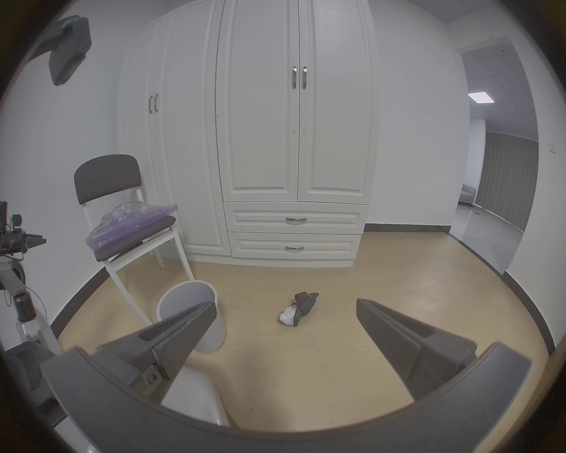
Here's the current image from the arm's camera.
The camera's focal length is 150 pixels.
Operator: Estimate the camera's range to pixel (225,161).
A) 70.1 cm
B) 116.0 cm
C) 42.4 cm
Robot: A
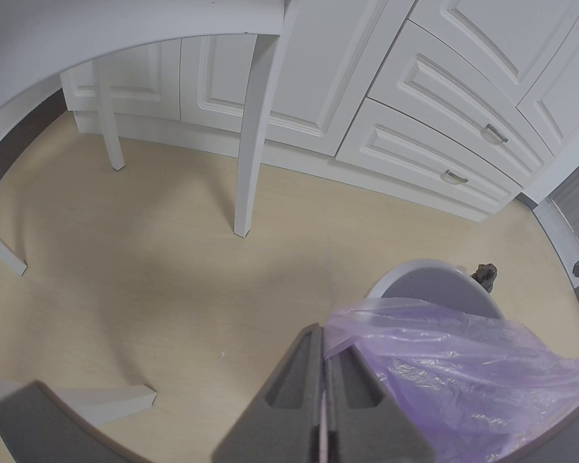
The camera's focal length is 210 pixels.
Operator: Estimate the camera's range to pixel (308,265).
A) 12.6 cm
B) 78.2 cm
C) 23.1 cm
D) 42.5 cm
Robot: D
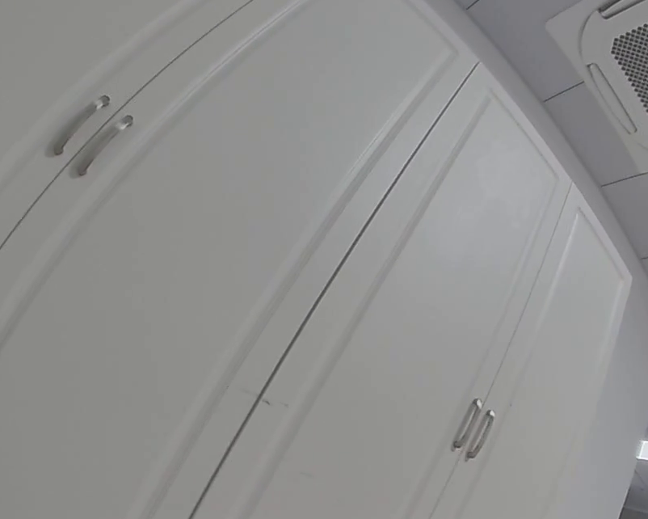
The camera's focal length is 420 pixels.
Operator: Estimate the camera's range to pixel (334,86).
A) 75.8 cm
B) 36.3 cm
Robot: A
